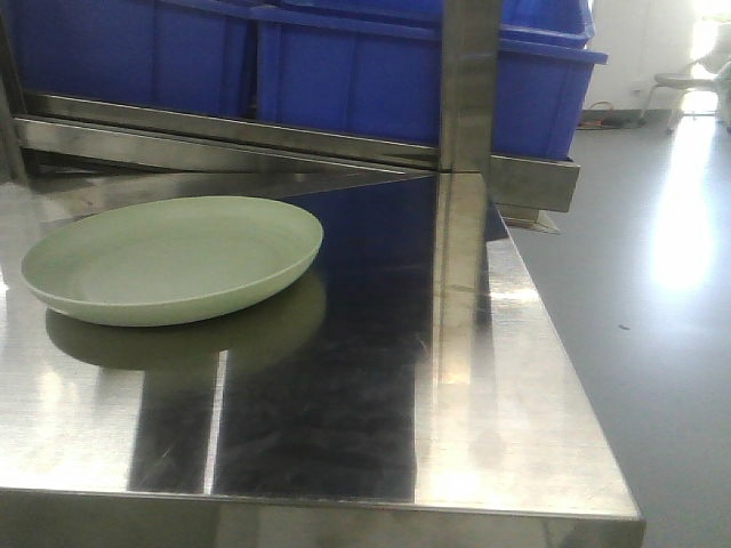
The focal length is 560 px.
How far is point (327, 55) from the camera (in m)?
0.771
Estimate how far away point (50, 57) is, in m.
0.832
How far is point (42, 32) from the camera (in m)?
0.815
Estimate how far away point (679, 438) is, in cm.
138.3
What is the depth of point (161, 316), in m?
0.348
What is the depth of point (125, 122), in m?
0.784
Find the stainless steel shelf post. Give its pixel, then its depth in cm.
(471, 30), 67.2 cm
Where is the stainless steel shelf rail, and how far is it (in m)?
(71, 158), 0.842 m
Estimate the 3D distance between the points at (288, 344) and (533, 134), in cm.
55.2
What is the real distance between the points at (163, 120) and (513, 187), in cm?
49.8
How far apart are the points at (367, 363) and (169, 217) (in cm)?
29.4
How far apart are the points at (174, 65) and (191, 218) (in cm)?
42.0
